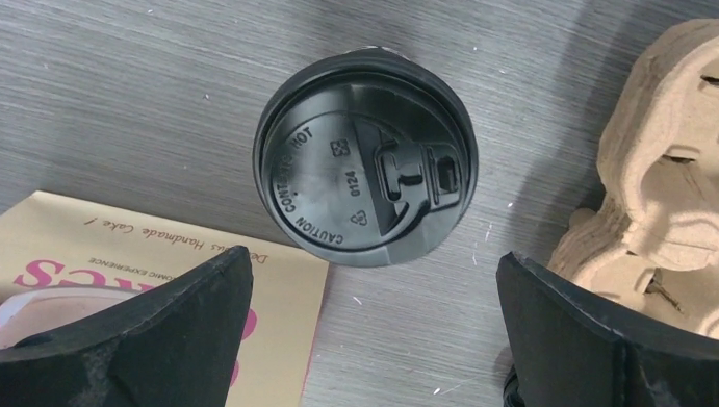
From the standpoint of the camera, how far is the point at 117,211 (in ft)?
1.06

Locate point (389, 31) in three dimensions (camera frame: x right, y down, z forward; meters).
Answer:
(0.017, -0.098, 0.255)

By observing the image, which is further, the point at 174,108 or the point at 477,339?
the point at 477,339

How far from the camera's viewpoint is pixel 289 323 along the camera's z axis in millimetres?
274

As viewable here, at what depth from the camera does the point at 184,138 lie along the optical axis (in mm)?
296

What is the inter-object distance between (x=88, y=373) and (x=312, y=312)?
0.22 m

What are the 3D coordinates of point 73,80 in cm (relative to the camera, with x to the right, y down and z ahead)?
(-17.4, -7.5, 28.1)

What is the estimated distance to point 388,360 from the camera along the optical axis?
38.6 centimetres

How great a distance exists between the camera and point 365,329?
369mm

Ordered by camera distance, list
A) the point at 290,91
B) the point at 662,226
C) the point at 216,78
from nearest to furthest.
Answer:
1. the point at 290,91
2. the point at 662,226
3. the point at 216,78

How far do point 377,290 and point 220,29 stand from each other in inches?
8.30

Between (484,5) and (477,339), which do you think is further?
(477,339)

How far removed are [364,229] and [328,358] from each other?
0.24 m

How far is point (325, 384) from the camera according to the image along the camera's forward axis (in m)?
0.41

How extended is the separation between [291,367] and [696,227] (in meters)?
0.23

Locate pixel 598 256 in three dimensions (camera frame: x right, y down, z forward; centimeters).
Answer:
(13.0, 2.9, 23.7)

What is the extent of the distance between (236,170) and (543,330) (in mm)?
242

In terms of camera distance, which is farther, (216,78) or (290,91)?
(216,78)

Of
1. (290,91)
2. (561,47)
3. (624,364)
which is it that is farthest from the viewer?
(561,47)

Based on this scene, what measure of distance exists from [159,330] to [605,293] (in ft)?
0.96

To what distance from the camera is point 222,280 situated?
0.12m

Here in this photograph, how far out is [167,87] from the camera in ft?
0.92

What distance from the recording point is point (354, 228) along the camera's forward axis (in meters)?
0.18
